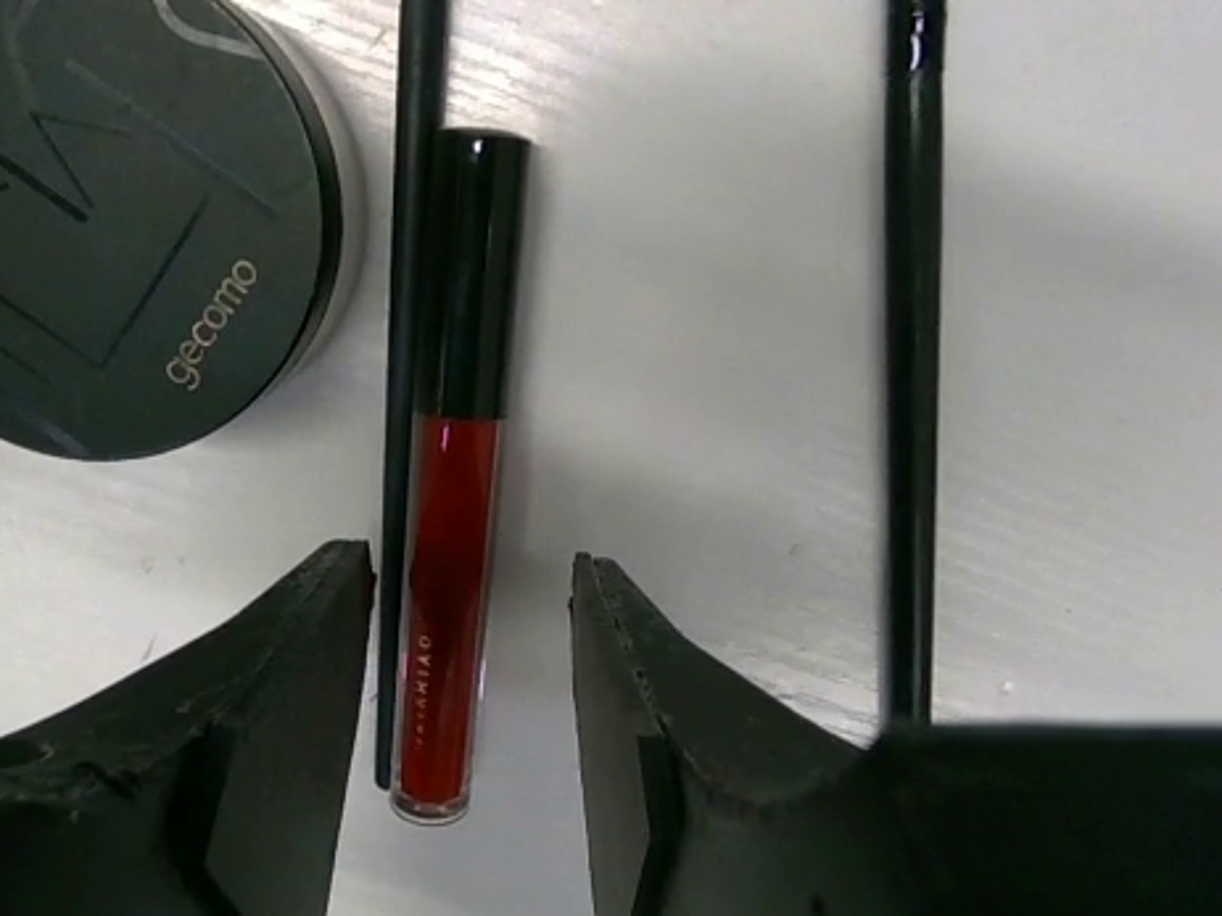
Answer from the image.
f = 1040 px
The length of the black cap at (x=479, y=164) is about 0.04 m.
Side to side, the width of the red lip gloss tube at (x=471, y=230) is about 0.01 m.
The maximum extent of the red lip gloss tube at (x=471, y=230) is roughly 0.10 m.
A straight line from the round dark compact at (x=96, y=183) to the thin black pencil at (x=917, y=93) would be 0.11 m long.
